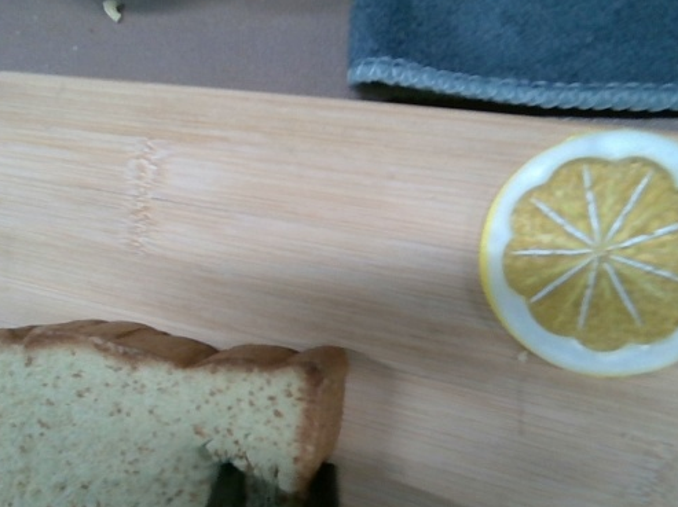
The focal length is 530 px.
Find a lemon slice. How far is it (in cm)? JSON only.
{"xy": [615, 257], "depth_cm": 12.8}
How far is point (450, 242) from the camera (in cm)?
14.2
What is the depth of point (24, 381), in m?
0.170
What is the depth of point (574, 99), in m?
0.134
